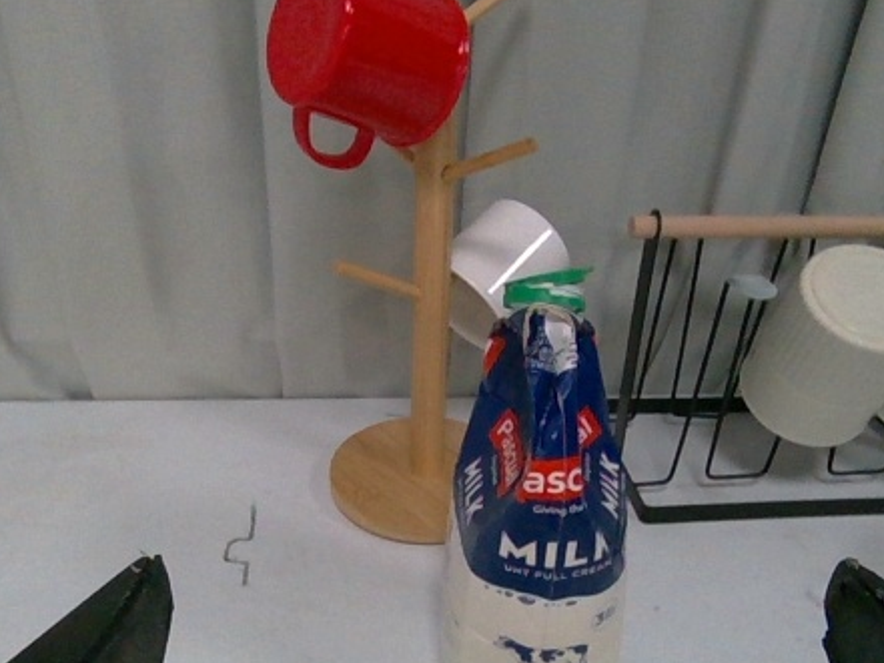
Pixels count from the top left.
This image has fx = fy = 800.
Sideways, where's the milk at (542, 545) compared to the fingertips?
right: 3.7 centimeters

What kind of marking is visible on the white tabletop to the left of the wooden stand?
A thin, dark, crooked line

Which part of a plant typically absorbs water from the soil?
The roots

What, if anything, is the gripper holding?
The gripper does not appear to be holding anything, as its jaws are spread wide apart.

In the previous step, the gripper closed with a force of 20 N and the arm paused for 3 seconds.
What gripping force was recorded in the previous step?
The gripping force recorded in the previous step was 20 N.

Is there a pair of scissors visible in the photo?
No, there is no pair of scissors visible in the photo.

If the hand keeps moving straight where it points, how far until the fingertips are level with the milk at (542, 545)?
13.9 centimeters

